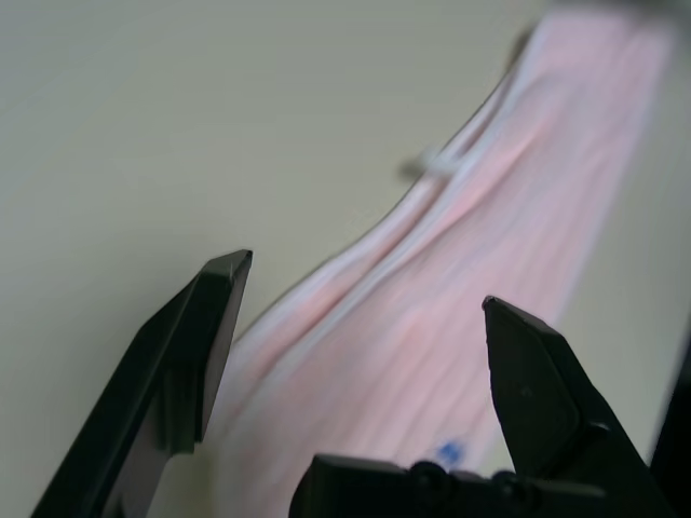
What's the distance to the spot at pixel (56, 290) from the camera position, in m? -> around 0.237m
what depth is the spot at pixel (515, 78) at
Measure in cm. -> around 34.3cm
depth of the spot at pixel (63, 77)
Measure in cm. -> around 28.0cm
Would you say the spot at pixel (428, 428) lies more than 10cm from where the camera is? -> yes
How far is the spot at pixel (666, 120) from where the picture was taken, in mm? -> around 367mm
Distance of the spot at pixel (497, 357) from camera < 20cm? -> yes
